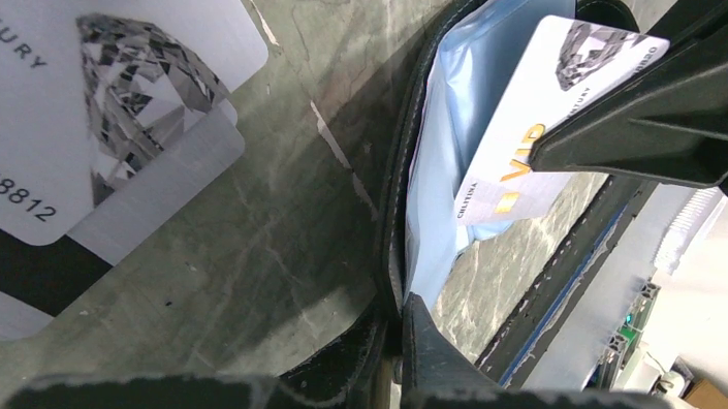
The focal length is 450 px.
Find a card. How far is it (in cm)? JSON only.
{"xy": [582, 56], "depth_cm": 13.7}
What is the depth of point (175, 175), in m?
0.09
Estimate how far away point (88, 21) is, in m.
0.07
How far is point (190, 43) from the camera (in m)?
0.08
